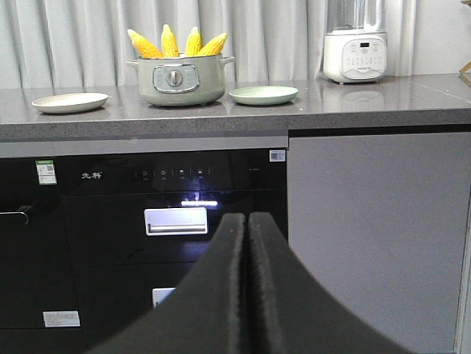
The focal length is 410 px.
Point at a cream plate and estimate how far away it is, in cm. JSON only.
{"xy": [273, 97], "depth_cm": 109.1}
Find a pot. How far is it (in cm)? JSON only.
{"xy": [182, 80], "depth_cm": 107.9}
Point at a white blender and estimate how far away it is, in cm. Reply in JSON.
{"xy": [354, 37], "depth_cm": 138.4}
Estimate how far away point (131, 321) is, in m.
1.18
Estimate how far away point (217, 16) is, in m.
1.58
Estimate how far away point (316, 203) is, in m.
1.08
